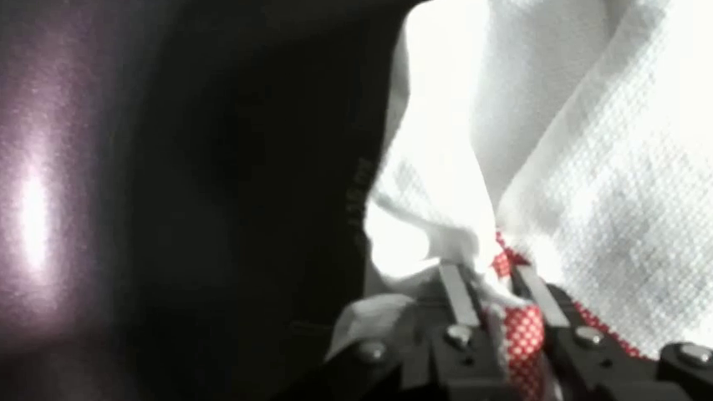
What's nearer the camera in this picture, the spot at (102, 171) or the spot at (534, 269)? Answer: the spot at (534, 269)
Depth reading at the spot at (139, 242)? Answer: 8.8 inches
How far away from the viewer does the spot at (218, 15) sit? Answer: 8.5 inches
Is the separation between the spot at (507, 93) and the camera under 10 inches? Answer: yes
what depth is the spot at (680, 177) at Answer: 6.6 inches
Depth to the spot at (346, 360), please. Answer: 4.6 inches
